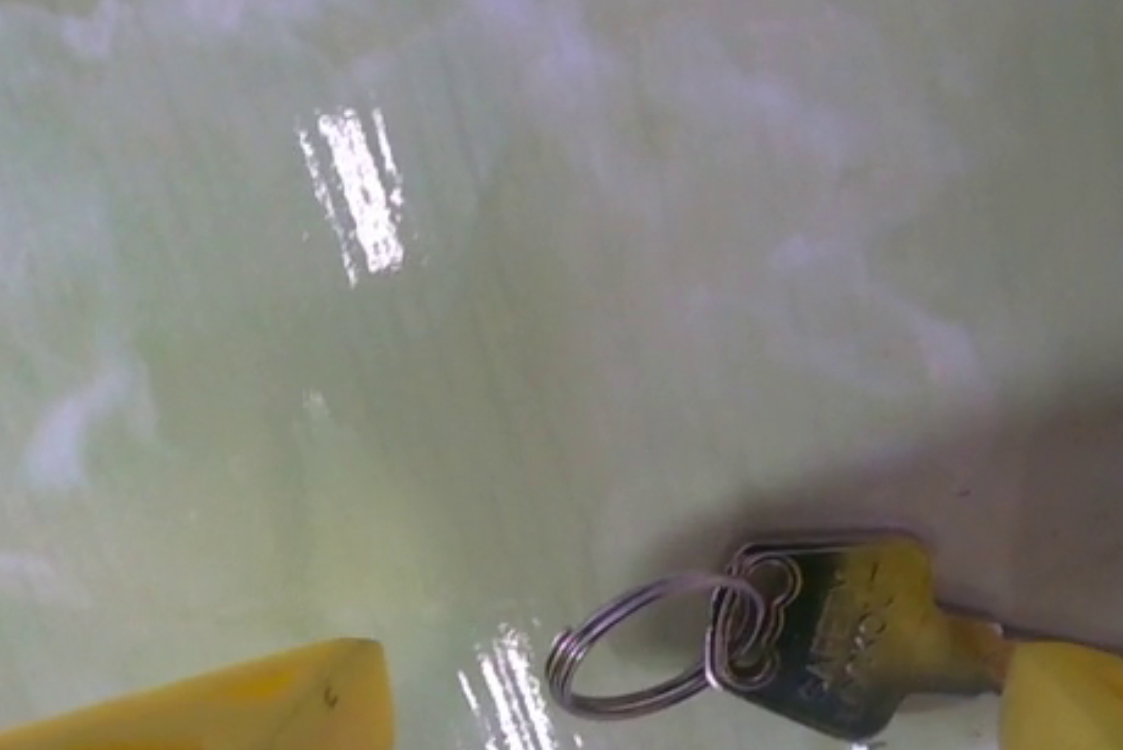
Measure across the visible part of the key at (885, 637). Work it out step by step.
Physical size ~ 3.2 cm
Opposite edges: (706, 637), (1007, 637)
Size in the image = 1007 - 706 = 301 px
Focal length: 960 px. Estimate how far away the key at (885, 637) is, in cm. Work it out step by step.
Distance from the camera = focal length * physical size / size in the image = 960 * 3.2 / 301 = 10.2 cm
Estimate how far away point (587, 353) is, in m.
0.10
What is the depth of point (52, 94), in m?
0.09
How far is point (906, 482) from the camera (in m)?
0.10
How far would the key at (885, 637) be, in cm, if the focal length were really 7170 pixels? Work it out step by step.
Distance from the camera = focal length * physical size / size in the image = 7170 * 3.2 / 301 = 76.2 cm
